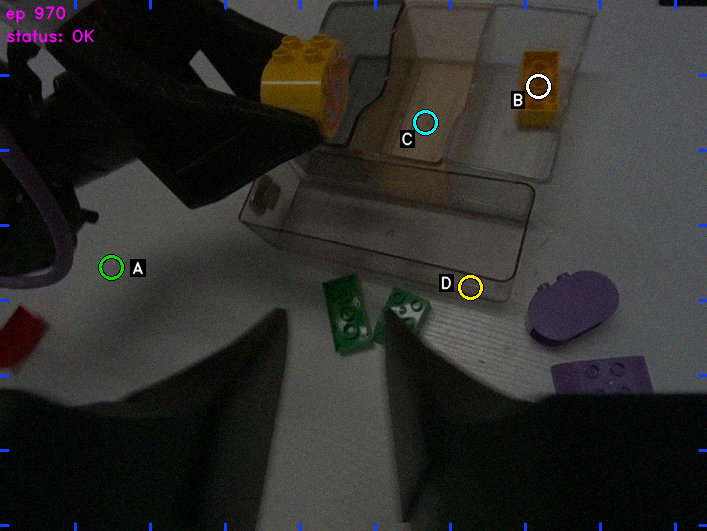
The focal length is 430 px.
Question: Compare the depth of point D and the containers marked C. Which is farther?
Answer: The containers marked C

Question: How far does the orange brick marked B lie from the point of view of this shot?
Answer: About 0.374 metres

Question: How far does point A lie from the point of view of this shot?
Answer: About 0.477 metres

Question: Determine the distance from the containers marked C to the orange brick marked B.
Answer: About 0.104 metres

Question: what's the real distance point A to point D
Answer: About 0.385 metres

